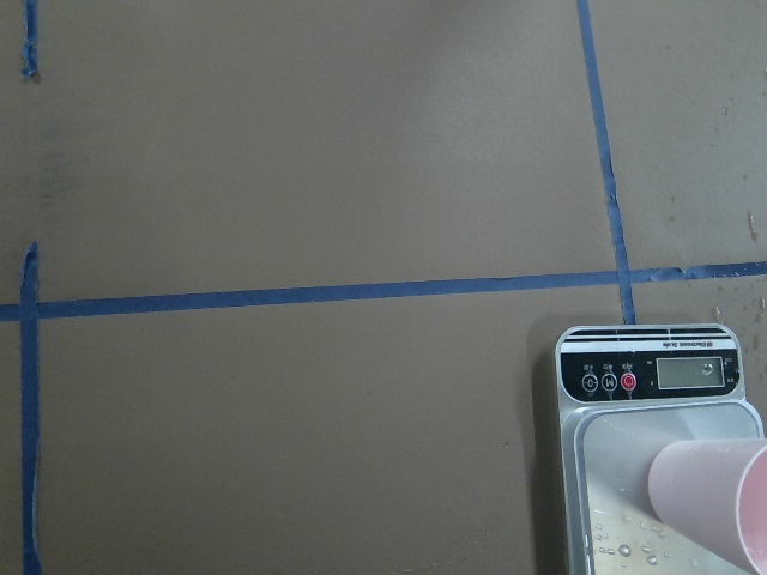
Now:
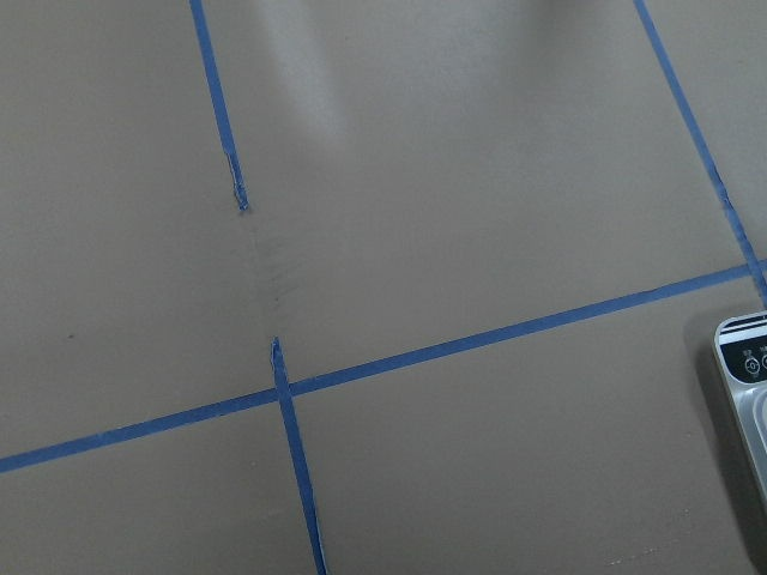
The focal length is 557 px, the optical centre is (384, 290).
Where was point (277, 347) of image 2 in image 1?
[32, 256]
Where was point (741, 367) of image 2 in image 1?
[577, 381]
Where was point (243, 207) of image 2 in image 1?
[29, 73]
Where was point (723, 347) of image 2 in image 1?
[563, 357]
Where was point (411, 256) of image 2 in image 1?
[233, 180]
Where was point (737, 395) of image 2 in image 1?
[565, 412]
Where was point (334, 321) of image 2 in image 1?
[116, 238]
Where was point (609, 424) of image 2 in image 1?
[419, 419]
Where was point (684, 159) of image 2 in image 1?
[579, 140]
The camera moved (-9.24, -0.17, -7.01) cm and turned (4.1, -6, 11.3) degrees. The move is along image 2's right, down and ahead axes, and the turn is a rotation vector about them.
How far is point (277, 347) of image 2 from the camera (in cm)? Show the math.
Match in image 1: (32, 256)
Lens distortion: small
With the camera's turn undone = (32, 256) rotated by (-4.1, 6, -11.3) degrees = (112, 357)
Parallax in x = 112 - 277 = -165 px
Pixels from centre = 112 - 384 = -272 px
Depth = (focal length · move right - pixels from centre · move ahead) / parallax = (557 · (-9.24) - (-272) · (-7.01)) / (-165) = (-5146.68 - 1906.72) / (-165) = -7053.4 / (-165) = 42.7 cm
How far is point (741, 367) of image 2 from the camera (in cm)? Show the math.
Match in image 1: (577, 381)
Lens distortion: small
With the camera's turn undone = (577, 381) rotated by (-4.1, 6, -11.3) degrees = (667, 379)
Parallax in x = 667 - 741 = -74 px
Pixels from centre = 667 - 384 = 283 px
Depth = (focal length · move right - pixels from centre · move ahead) / parallax = (557 · (-9.24) - 283 · (-7.01)) / (-74) = (-5146.68 - (-1983.83)) / (-74) = -3162.85 / (-74) = 42.7 cm
